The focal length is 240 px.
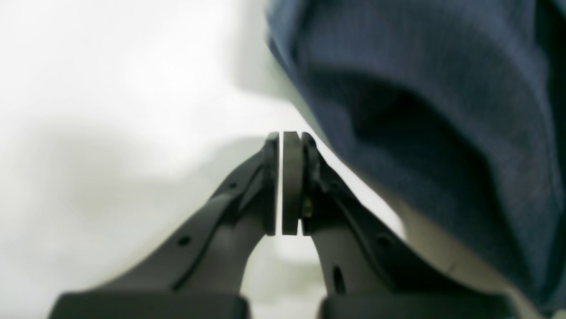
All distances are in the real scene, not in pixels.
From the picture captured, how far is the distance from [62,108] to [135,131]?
0.049 metres

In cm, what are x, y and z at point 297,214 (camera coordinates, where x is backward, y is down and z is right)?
(-9.7, 2.1, 0.4)

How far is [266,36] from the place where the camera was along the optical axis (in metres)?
0.141

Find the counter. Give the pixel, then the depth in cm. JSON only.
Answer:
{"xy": [110, 88], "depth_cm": 14.2}

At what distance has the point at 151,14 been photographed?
0.472 feet

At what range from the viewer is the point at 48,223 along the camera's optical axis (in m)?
0.137

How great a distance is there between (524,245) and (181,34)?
23.0 cm

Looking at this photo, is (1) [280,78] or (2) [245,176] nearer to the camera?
(2) [245,176]

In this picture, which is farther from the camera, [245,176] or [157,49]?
[157,49]

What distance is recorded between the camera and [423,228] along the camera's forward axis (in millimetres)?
138

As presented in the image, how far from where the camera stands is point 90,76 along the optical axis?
0.469 ft

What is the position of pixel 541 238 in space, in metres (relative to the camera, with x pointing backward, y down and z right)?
(-0.131, 0.043, 0.142)

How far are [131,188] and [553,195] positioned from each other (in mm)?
235

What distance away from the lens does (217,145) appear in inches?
5.37

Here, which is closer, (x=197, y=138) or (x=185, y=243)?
(x=185, y=243)

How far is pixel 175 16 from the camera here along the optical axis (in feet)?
0.469

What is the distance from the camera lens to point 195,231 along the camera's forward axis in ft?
0.213

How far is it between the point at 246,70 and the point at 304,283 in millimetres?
124
